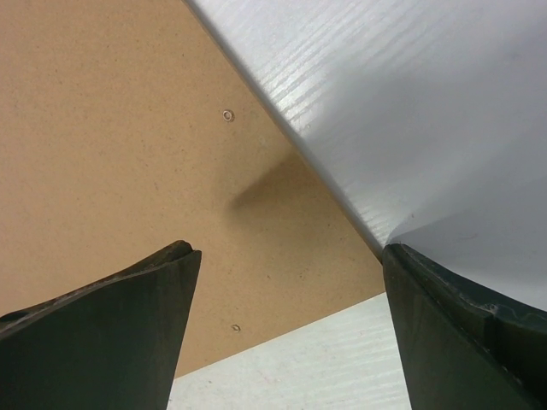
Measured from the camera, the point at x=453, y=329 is 83 mm away.
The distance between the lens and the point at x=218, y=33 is 137 mm.
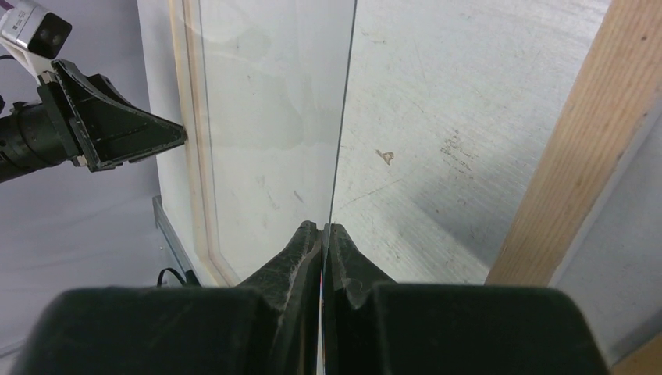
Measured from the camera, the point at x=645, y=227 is 94 mm away.
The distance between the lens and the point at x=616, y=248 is 100 mm.
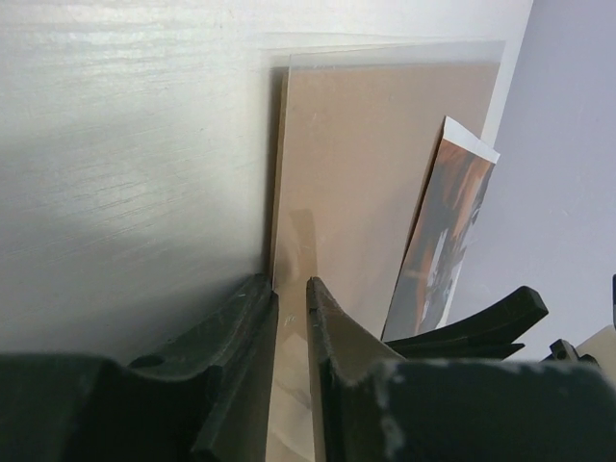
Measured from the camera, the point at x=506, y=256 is 761 mm away.
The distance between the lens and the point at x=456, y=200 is 435 mm.
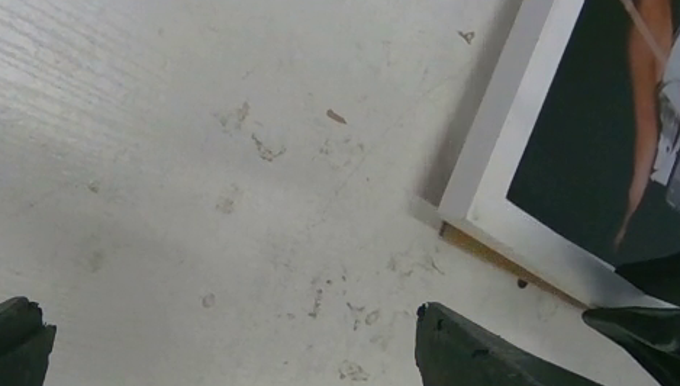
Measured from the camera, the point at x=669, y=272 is 374 mm away.
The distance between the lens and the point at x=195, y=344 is 292 mm.
